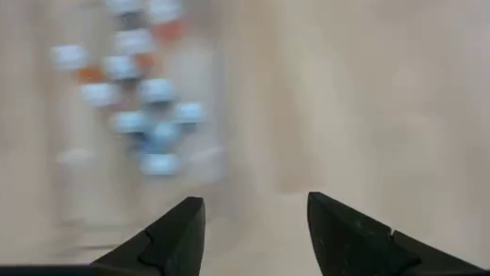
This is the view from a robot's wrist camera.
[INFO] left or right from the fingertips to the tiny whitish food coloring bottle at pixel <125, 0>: left
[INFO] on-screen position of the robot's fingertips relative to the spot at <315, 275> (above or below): above
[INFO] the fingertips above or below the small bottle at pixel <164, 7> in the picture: below
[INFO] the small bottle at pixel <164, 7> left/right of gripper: left
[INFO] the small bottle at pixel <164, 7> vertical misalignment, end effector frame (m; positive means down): -0.086
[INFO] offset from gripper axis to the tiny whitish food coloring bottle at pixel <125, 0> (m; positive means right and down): [-0.115, -0.093]
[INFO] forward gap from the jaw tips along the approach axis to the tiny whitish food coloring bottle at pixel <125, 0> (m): 0.239
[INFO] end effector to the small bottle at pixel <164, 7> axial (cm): 23.9
